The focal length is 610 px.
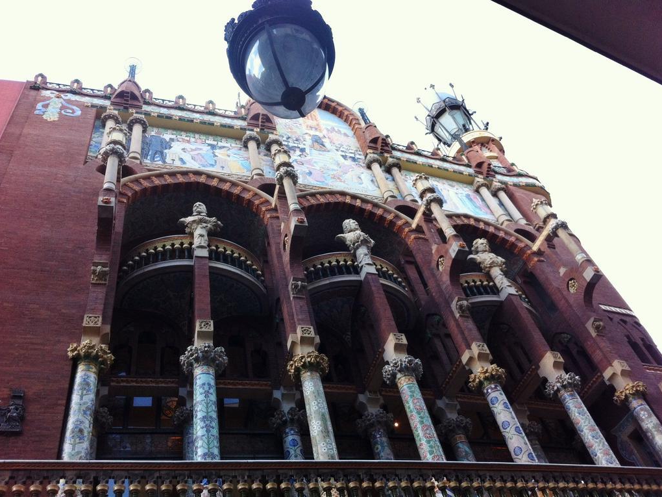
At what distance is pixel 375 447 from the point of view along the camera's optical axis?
12422 millimetres

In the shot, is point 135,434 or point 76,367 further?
point 135,434

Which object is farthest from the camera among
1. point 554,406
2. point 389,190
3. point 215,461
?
point 389,190

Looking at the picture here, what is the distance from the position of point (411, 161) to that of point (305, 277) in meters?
10.2

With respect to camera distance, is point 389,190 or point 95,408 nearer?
point 95,408

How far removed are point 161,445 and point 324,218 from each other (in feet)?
25.8

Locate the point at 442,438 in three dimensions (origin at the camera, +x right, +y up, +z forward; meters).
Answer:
(2.50, -4.26, 13.60)

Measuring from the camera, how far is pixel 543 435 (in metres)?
15.6

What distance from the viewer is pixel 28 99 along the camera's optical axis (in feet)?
58.5

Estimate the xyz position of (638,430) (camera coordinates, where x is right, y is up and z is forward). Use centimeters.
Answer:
(700, -413, 1379)

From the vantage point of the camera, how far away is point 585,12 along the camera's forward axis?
9.52ft

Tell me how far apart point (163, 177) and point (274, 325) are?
4798 millimetres

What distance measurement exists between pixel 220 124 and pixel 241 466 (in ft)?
47.0

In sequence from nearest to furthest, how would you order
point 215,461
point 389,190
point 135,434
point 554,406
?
point 215,461
point 135,434
point 554,406
point 389,190

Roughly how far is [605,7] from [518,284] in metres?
16.1

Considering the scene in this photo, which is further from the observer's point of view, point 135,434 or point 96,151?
point 96,151

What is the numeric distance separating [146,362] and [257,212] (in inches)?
181

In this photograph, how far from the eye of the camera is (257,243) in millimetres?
16313

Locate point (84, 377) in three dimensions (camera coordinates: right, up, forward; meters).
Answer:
(-4.00, -2.10, 9.84)

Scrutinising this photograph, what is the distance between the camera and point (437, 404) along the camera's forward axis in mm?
13906

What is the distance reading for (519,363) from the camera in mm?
16391

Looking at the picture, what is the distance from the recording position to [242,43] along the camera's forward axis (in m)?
4.12

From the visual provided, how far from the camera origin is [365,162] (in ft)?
68.6
